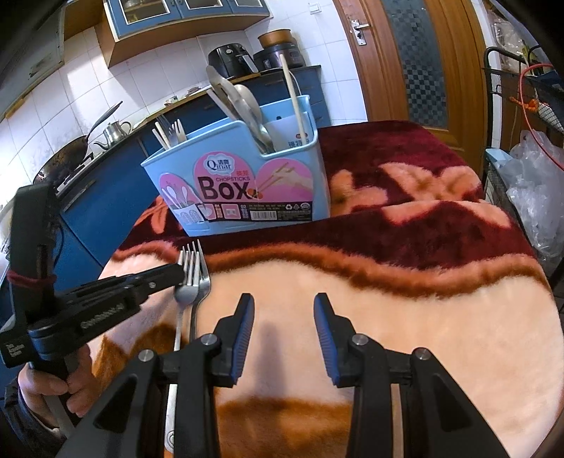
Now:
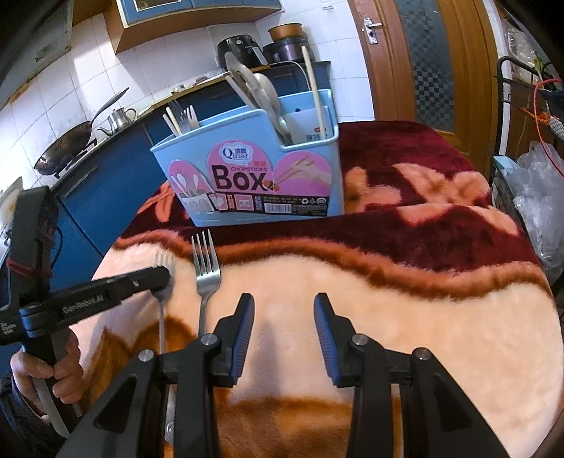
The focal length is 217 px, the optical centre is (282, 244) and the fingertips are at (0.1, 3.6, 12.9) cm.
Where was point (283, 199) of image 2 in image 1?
[268, 206]
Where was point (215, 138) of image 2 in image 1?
[199, 150]
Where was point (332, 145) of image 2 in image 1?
[312, 150]
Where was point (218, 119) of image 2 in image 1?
[202, 132]
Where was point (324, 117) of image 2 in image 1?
[304, 123]
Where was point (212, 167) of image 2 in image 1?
[198, 179]
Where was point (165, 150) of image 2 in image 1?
[155, 164]
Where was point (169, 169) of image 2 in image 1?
[159, 182]
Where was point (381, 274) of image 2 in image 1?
[364, 275]
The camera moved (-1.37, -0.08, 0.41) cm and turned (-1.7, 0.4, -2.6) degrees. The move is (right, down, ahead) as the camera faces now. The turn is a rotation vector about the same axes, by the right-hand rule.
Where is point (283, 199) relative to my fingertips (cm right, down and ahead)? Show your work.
Same point in image 1: (268, 206)
Lens distortion: small
Corrected for the turn = (268, 206) rotated by (1.7, -0.4, 2.6) degrees = (268, 199)
Parallax in x = 268 − 283 = -15 px
Pixels from centre = 268 − 282 = -14 px
Depth = (focal length × move right − pixels from centre × move ahead) ÷ parallax = (217 × (-1.37) − (-14) × 0.41) ÷ (-15) = (-297.29 − (-5.74)) ÷ (-15) = -291.55 ÷ (-15) = 19.4 cm
Right of the camera = (x − centre x) × depth ÷ focal length = (283 − 282) × 19.4 ÷ 217 = 0.1 cm
Down from the camera = (y − centre y) × depth ÷ focal length = (199 − 244) × 19.4 ÷ 217 = -4.0 cm
From the fingertips = (right, down, depth) − fingertips = (0.1, -4.0, 19.4) − (0.1, 3.6, 12.9) = (0.0, -7.6, 6.5) cm
Between the fingers? no
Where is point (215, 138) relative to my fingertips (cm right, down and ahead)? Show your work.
Same point in image 1: (199, 150)
Lens distortion: too large to triangulate
Depth ≈ 16.0 cm
Right of the camera ≈ -5.7 cm
Down from the camera ≈ -9.0 cm
From the fingertips = (right, down, depth) − fingertips = (-5.7, -9.0, 16.0) − (0.1, 3.6, 12.9) = (-5.8, -12.6, 3.1) cm
Between the fingers? no
